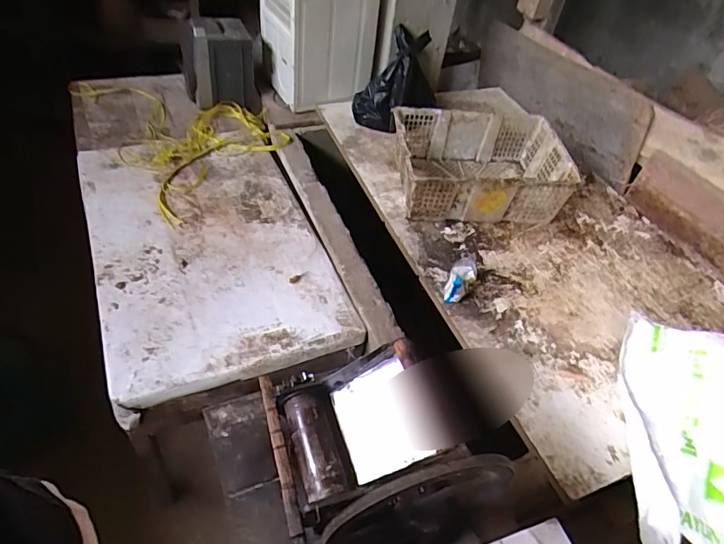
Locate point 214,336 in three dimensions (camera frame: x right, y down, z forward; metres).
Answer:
(-0.312, 0.136, 1.053)

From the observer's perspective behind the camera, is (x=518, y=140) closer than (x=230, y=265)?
No

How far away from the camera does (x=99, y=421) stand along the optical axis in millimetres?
1528

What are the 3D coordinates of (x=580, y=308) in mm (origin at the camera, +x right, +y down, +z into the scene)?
(531, 88, 1205)

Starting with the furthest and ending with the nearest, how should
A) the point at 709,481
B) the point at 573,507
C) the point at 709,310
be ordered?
1. the point at 709,310
2. the point at 573,507
3. the point at 709,481

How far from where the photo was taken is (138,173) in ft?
4.538

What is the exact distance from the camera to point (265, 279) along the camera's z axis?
118.1cm

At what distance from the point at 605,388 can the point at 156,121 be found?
1.445 metres

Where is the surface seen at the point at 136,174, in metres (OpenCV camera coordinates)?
(-0.625, -0.269, 1.376)

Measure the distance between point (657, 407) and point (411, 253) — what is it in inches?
24.62

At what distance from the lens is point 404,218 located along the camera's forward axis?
1350mm

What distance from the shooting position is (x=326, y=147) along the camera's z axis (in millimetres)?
1697

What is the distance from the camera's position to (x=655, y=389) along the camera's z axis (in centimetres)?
95.3

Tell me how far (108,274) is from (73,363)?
1.906 ft

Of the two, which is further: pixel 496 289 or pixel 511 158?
pixel 511 158

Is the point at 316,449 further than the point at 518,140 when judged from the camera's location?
No

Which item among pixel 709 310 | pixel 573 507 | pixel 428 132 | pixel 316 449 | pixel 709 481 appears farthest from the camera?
pixel 428 132

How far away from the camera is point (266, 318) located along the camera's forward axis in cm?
109.6

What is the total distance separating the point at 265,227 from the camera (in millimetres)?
1308

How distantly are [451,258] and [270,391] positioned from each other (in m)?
0.678

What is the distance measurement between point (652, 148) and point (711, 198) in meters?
0.221

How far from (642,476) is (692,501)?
0.079 metres

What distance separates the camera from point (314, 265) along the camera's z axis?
1.234 meters
